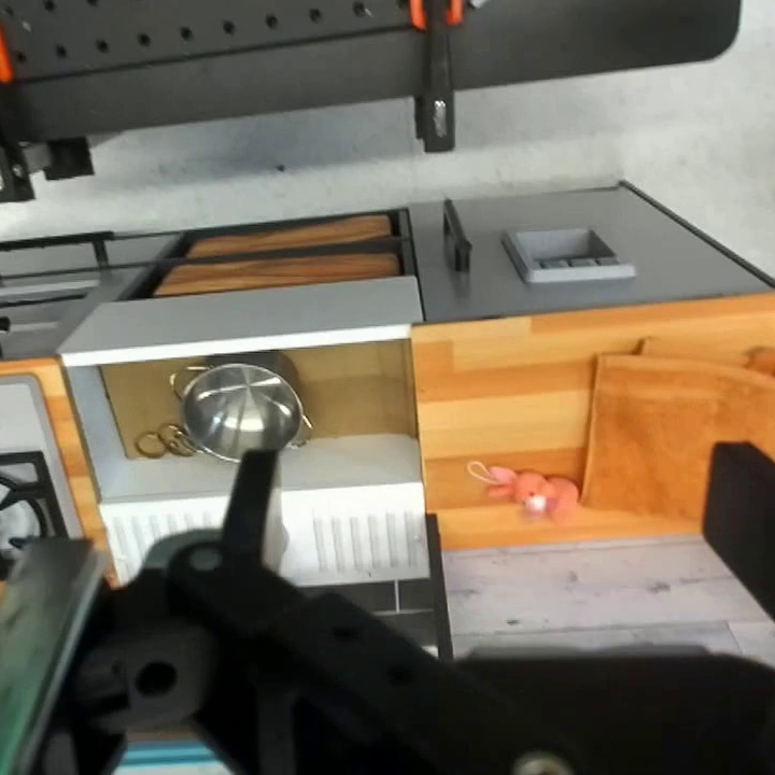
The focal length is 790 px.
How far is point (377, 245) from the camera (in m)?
1.045
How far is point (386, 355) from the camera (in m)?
0.815
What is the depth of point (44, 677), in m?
0.085
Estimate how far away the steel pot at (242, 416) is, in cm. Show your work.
Actual size ≈ 12.4 cm
Edge pixels: (179, 420), (299, 389)
Apparent size = √((299 - 179)² + (420 - 389)²) = 124 px
Distance from the camera = focal length · actual size / apparent size = 790 · 12.4 / 124 = 79.0 cm
